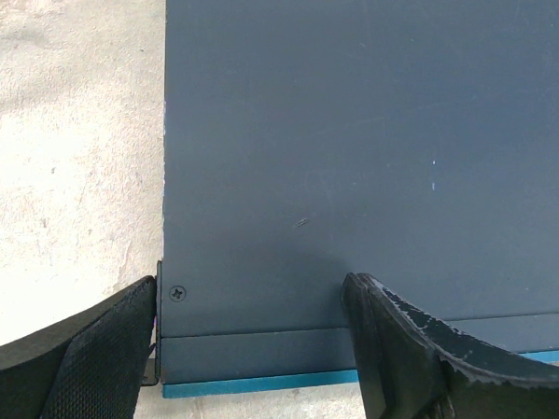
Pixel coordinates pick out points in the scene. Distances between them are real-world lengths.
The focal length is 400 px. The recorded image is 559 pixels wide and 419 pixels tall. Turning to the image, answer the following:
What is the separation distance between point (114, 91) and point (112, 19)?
1.47 inches

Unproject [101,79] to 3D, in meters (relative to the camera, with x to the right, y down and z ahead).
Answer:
(-0.083, -0.061, 0.187)

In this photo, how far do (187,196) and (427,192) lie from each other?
0.099 m

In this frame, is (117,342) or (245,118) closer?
(117,342)

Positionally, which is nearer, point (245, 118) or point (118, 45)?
point (245, 118)

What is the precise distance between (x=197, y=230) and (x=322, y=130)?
2.53 inches

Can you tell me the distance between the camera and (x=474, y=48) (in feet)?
0.620

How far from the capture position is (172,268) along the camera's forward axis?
140mm

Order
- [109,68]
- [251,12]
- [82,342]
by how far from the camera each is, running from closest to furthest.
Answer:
1. [82,342]
2. [251,12]
3. [109,68]

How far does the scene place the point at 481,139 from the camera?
18.0 cm

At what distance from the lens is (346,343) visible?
149mm

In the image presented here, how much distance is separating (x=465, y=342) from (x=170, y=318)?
3.71 inches

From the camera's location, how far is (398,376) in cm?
8.7

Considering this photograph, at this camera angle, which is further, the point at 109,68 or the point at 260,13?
the point at 109,68

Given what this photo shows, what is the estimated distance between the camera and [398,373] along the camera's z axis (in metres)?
0.088

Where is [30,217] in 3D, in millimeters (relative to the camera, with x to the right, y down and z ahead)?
(-106, 4, 170)

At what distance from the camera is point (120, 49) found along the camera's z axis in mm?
192

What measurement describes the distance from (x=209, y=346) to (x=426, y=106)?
0.440 ft

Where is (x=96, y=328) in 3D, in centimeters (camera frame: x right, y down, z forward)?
(-4.2, 2.8, 9.2)

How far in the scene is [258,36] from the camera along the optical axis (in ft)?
0.539

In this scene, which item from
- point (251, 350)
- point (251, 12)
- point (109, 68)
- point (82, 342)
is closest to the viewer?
point (82, 342)

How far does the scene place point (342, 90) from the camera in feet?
0.554

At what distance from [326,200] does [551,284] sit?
4.31 inches
